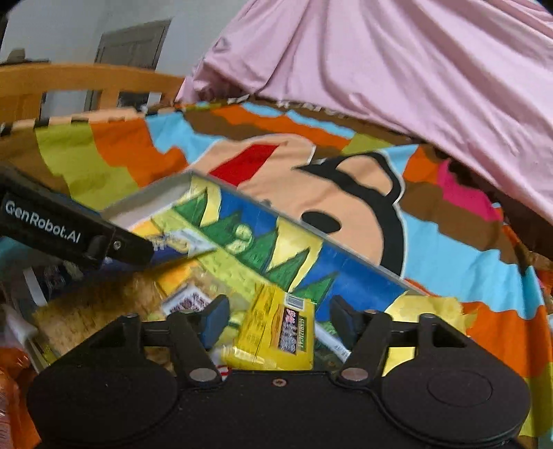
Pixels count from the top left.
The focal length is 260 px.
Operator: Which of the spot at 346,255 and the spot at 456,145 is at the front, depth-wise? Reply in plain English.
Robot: Pretty sure it's the spot at 346,255.
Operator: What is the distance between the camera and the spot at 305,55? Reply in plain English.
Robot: Roughly 54.9cm from the viewpoint.
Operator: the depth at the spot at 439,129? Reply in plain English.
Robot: I'd say 37.7cm.
